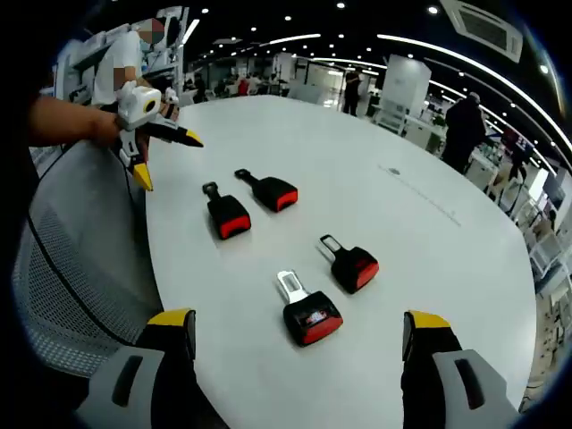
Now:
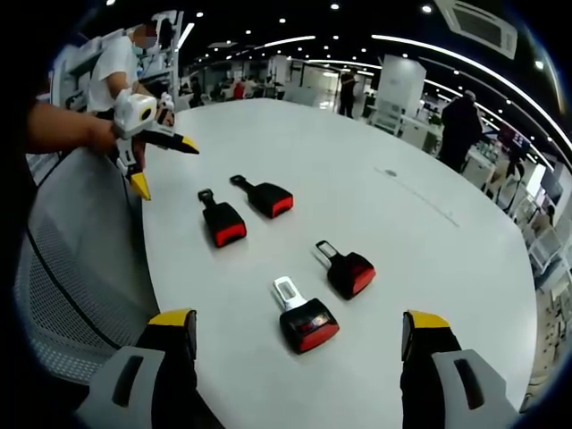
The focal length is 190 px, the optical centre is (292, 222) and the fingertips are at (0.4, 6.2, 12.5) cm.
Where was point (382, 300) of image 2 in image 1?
[385, 295]
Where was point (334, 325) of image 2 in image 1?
[338, 318]
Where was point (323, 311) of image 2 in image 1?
[327, 304]
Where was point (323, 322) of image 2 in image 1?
[327, 315]
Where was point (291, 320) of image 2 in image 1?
[295, 312]
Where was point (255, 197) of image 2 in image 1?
[259, 191]
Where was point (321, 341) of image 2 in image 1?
[324, 334]
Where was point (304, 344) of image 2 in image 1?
[307, 337]
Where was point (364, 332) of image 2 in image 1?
[367, 327]
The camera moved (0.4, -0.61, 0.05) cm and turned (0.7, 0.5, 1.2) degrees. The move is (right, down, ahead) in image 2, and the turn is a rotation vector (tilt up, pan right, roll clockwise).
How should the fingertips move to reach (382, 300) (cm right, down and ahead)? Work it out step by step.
Same point in image 1: (385, 295)
Lens distortion: too large to triangulate
Depth by eye ≈ 21.7 cm
Right of the camera ≈ 11.9 cm
Down from the camera ≈ 10.4 cm
Offset = (right, down, depth) - fingertips = (11.9, 10.4, 21.7) - (0.4, 6.2, 12.5) = (11.5, 4.2, 9.2) cm
Between the fingers? no
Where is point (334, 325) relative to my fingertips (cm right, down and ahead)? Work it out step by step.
Same point in image 1: (338, 318)
Lens distortion: too large to triangulate
Depth by eye ≈ 17.3 cm
Right of the camera ≈ 4.4 cm
Down from the camera ≈ 10.7 cm
Offset = (right, down, depth) - fingertips = (4.4, 10.7, 17.3) - (0.4, 6.2, 12.5) = (4.0, 4.5, 4.8) cm
Between the fingers? no
